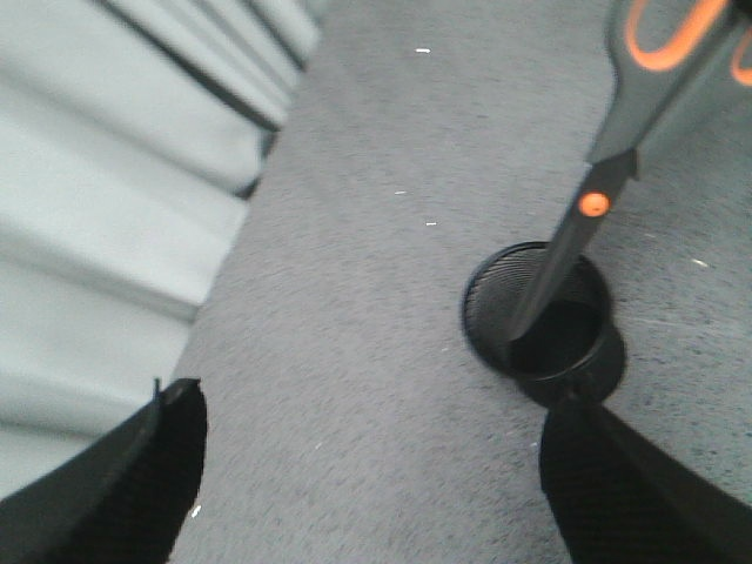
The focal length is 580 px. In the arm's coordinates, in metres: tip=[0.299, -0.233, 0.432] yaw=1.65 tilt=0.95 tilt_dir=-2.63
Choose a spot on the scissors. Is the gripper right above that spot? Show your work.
Scissors: at (672, 85)
Going straight down, the gripper lands at: (612, 523)
Error right in the picture: about 0.073 m
Error up in the picture: about 0.121 m
Picture right, in the arm's axes = (cos(yaw), sin(yaw)) = (cos(1.65), sin(1.65)) = (-0.079, 0.997)
Picture up, in the arm's axes = (-sin(yaw), cos(yaw)) = (-0.997, -0.079)
Move = error right * picture right + error up * picture up = 0.073 * (-0.079, 0.997) + 0.121 * (-0.997, -0.079) = (-0.126, 0.063) m
Target = tip + move = (0.299, -0.233) + (-0.126, 0.063) = (0.173, -0.170) m
Length of the move = sqrt((-0.126)^2 + 0.063^2) = 0.141 m
Lined up (within 0.02 m)? 0.141 >= 0.02, so no
